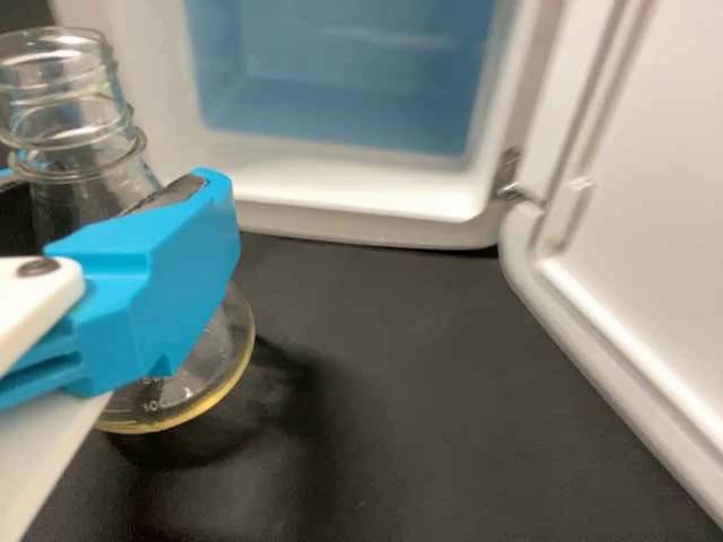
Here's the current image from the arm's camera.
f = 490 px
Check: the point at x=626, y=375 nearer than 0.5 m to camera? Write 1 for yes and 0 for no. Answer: 1
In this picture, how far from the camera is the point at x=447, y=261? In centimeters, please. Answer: 31.9 cm
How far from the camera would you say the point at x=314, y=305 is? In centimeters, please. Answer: 28.2 cm
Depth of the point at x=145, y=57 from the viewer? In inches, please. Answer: 11.6 in
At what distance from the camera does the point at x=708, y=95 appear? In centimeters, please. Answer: 17.6 cm
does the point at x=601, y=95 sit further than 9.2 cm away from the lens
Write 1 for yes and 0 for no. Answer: 1
